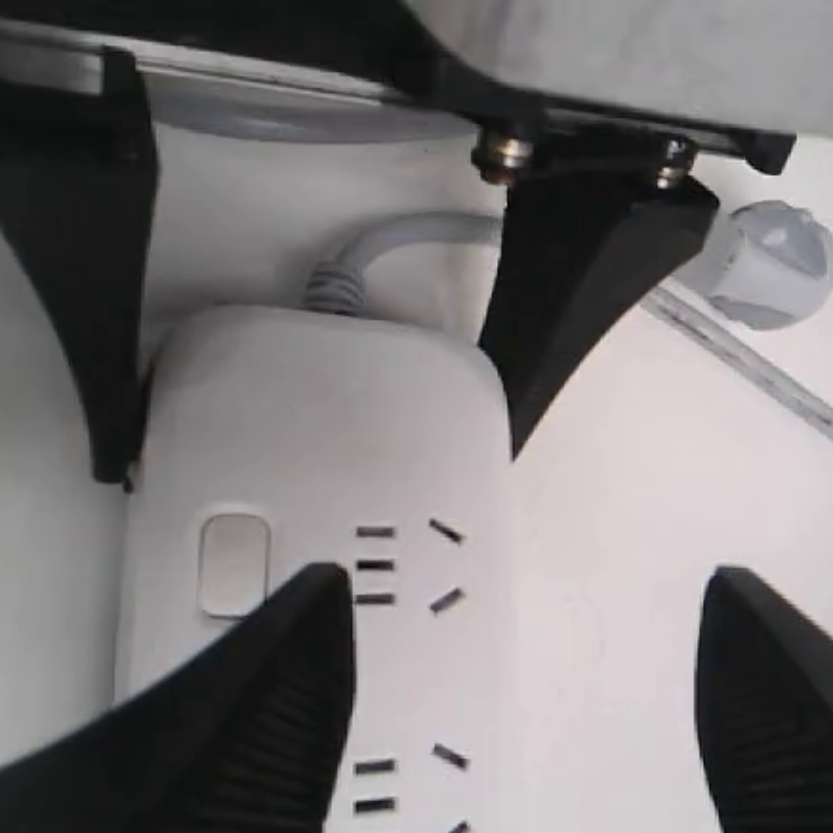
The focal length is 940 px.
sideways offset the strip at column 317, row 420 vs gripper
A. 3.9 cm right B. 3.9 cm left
B
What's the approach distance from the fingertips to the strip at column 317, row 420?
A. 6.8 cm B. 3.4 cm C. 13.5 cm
A
